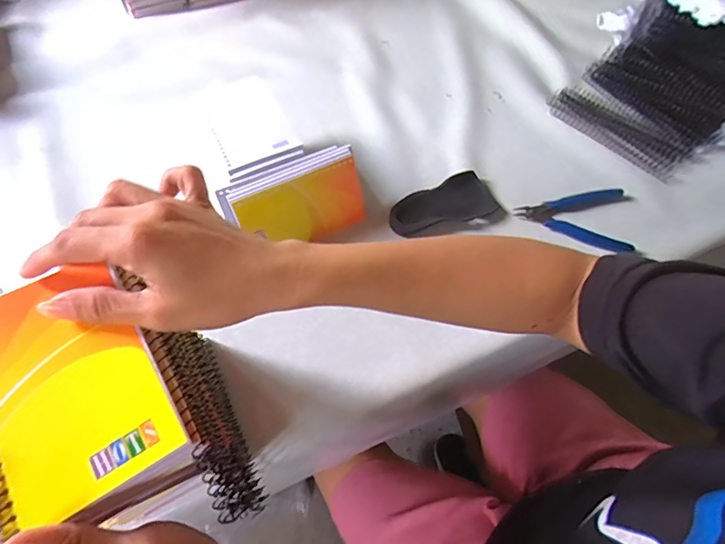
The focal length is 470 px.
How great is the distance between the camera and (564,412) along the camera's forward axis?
1.895ft

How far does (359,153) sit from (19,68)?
1.643ft

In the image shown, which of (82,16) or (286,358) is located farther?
(82,16)

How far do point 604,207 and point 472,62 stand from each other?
28.1 centimetres

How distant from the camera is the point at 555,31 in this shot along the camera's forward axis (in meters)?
0.745

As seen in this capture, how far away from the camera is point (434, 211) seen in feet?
1.686

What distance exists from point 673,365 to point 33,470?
0.321 m

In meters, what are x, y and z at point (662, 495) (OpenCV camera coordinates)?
(0.168, 0.125, 0.261)

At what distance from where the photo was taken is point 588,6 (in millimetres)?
731

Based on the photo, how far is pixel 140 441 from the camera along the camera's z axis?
220mm

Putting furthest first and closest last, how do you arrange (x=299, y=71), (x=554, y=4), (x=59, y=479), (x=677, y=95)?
1. (x=554, y=4)
2. (x=299, y=71)
3. (x=677, y=95)
4. (x=59, y=479)

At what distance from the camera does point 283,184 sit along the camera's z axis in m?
0.457

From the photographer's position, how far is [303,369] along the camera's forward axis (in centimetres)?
44.0

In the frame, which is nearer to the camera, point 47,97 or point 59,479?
point 59,479

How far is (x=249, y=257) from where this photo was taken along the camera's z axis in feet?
0.842

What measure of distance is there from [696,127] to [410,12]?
0.429 meters

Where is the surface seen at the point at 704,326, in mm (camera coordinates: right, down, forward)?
(171, 27, 234)

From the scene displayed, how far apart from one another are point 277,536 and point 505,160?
95.5 centimetres

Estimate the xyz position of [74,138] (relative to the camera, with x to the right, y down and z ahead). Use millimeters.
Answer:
(-358, -166, 577)

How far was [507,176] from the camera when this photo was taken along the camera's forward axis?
578mm

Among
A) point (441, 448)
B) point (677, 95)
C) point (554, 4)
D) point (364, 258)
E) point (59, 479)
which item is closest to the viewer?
point (59, 479)

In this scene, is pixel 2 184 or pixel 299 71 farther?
pixel 299 71

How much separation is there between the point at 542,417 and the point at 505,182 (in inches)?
11.79
